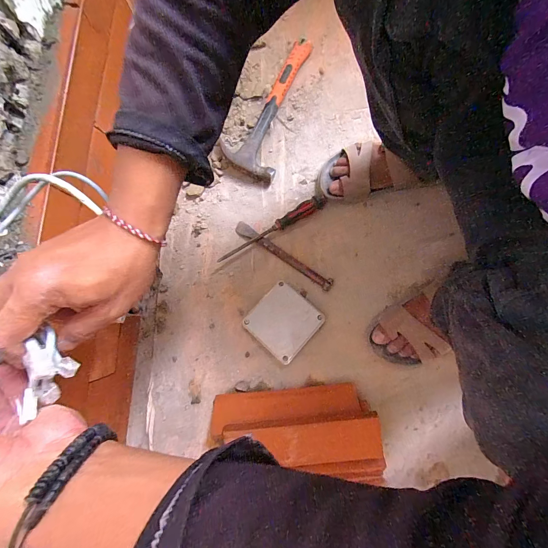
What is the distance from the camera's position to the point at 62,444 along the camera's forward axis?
0.191 metres

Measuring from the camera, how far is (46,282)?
0.668 feet

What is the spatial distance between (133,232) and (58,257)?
5.0 centimetres

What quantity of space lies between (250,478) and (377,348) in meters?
0.370

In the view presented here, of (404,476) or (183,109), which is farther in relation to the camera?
(404,476)

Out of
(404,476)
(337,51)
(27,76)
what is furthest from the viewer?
(337,51)

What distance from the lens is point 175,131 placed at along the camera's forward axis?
20.7 cm

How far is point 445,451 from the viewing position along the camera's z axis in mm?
493

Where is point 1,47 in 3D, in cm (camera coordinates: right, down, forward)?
(-27.7, -23.2, 29.8)

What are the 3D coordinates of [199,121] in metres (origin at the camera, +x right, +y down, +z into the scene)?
(-0.055, -0.114, 0.216)

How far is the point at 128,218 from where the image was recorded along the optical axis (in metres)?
0.222

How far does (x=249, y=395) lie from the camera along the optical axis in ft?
1.634

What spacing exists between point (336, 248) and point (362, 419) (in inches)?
11.19

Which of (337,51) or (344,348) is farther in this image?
(337,51)

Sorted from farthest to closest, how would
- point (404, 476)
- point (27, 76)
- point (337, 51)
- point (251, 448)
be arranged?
1. point (337, 51)
2. point (404, 476)
3. point (27, 76)
4. point (251, 448)

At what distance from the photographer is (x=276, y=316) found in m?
0.504

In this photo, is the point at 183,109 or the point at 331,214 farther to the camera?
the point at 331,214

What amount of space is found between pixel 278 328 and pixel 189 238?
235 millimetres

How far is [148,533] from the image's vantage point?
0.155 m

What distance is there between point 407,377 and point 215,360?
331mm

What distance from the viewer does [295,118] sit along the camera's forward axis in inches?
22.79

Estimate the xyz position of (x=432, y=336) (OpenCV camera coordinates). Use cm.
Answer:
(25.8, 10.0, 47.5)

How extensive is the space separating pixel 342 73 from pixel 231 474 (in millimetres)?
701
